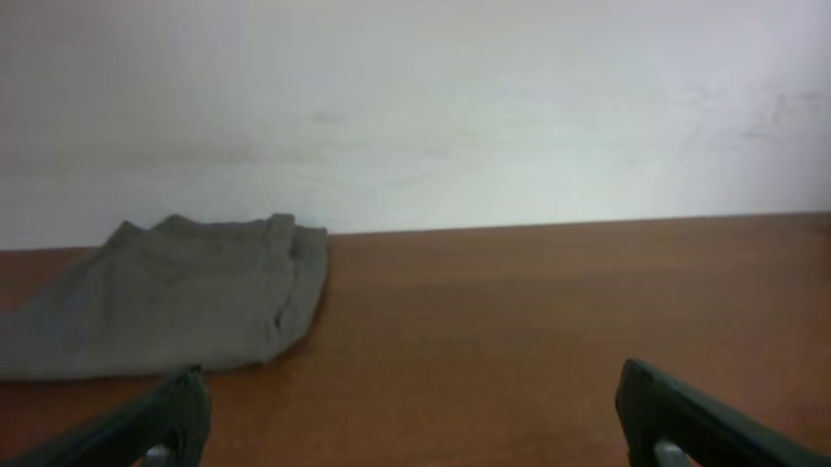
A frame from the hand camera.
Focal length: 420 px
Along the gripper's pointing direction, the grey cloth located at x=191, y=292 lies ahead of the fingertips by 0.31 m.
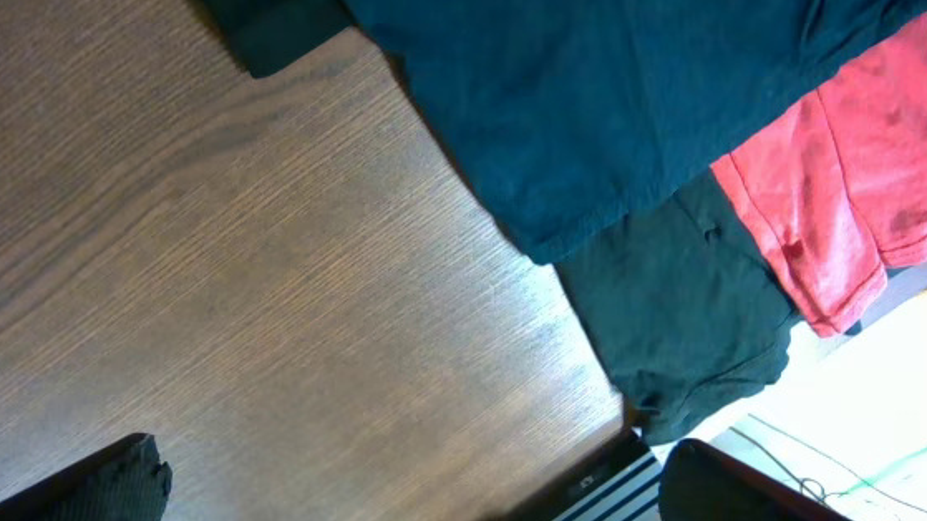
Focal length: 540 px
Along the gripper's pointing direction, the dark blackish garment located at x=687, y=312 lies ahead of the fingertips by 0.23 m.
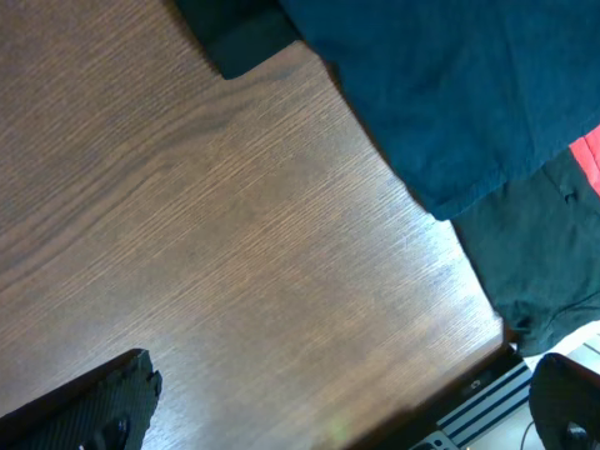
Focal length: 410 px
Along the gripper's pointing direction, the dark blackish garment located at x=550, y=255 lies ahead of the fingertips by 0.23 m.
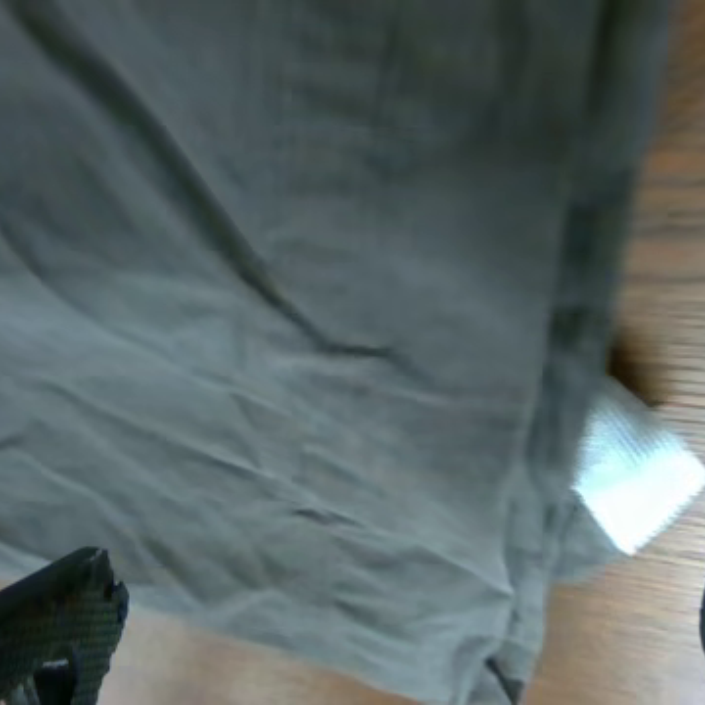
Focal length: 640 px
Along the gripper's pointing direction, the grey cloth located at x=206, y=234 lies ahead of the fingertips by 0.06 m.
